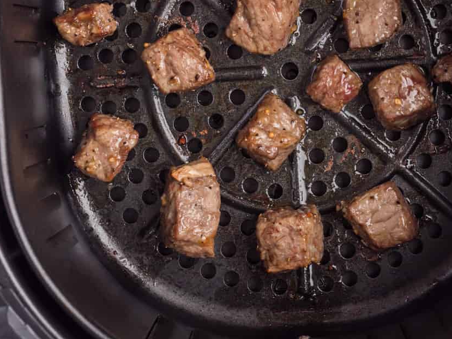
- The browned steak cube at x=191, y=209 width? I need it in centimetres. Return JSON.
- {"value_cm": 2.3}
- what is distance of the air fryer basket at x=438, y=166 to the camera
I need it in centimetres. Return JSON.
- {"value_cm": 44.9}
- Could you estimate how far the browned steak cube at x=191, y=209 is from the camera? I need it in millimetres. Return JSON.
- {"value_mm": 426}
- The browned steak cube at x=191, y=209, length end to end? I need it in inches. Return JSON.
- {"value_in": 1.4}
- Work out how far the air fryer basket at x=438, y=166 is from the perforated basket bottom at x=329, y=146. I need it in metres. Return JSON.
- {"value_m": 0.045}
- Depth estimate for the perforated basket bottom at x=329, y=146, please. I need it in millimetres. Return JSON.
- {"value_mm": 450}
